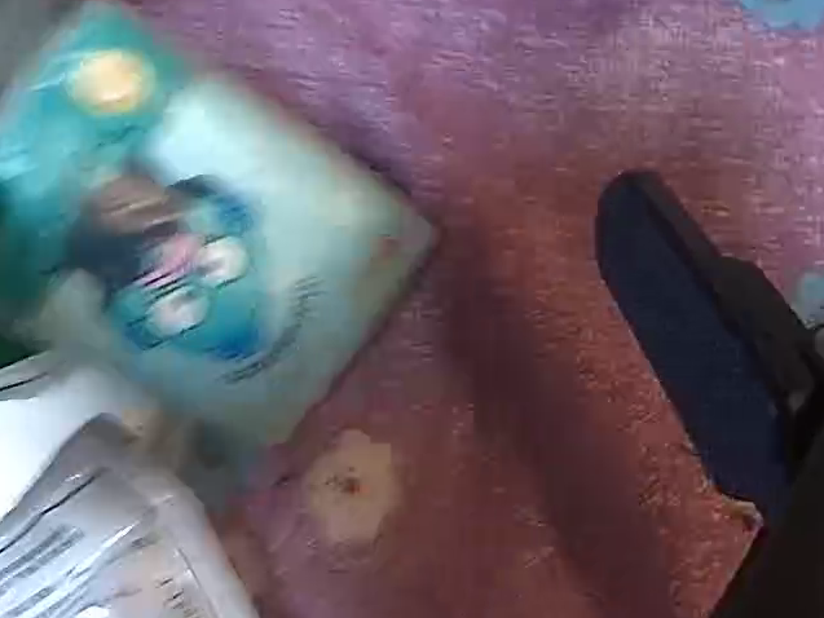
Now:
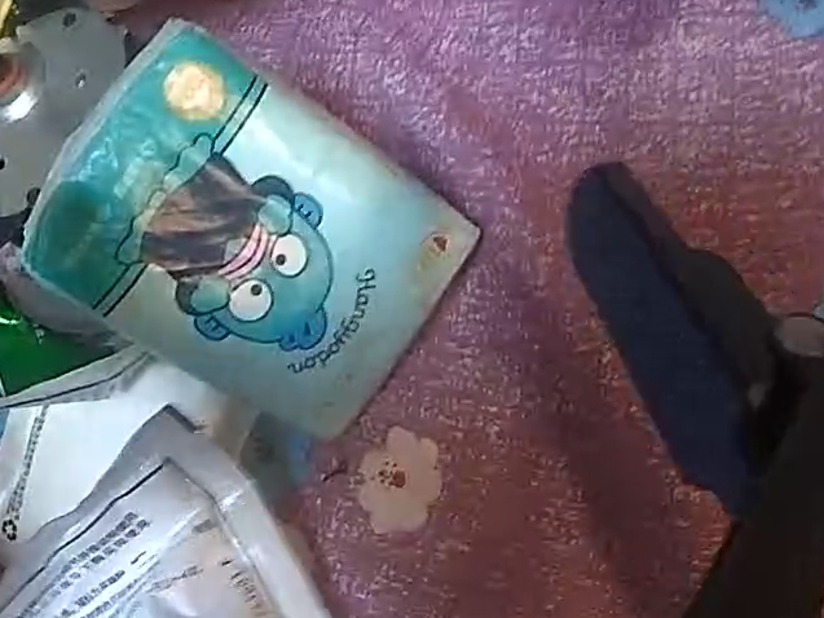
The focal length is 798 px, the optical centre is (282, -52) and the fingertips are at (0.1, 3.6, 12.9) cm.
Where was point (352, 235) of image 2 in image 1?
[295, 234]
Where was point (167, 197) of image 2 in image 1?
[93, 194]
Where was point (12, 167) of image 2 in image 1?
out of view
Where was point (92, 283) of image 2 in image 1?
[14, 283]
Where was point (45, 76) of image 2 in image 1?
out of view
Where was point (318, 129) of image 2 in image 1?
[260, 115]
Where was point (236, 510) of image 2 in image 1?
[174, 525]
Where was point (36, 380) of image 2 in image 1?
out of view
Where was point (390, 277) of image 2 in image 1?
[337, 278]
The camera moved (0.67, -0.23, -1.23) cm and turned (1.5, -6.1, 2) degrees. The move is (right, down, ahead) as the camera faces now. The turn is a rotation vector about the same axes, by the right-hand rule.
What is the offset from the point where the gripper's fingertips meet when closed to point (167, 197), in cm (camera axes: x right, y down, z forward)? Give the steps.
In image 1: (93, 194)
Lens distortion: too large to triangulate
Depth ~ 13.8 cm
Right of the camera ~ -2.1 cm
Down from the camera ~ 4.5 cm
From the fingertips = (right, down, depth) - fingertips = (-2.1, 4.5, 13.8) - (0.1, 3.6, 12.9) = (-2.2, 0.9, 0.9) cm
Is that point where the fingertips would close? maybe
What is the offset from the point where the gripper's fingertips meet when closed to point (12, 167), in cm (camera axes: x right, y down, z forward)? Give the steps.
In image 1: out of view, so can't triangulate
Depth ~ 16.3 cm
Right of the camera ~ -5.9 cm
Down from the camera ~ 4.8 cm
From the fingertips = (right, down, depth) - fingertips = (-5.9, 4.8, 16.3) - (0.1, 3.6, 12.9) = (-6.0, 1.2, 3.4) cm
Is that point where the fingertips would close? no
